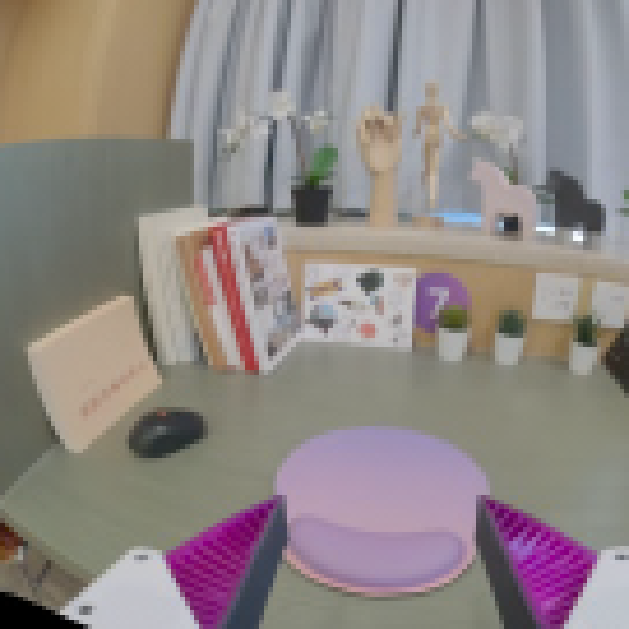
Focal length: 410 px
The distance from the camera to the spot at x=534, y=372 is 63 cm.
Between the spot at x=238, y=307 and the spot at x=543, y=492, the one lying at greater depth is the spot at x=238, y=307.
Relative to the camera, the spot at x=552, y=99 sits at a depth of 84 cm.
Measured point to point, the spot at x=571, y=228 and the spot at x=543, y=492 are 55 cm apart.
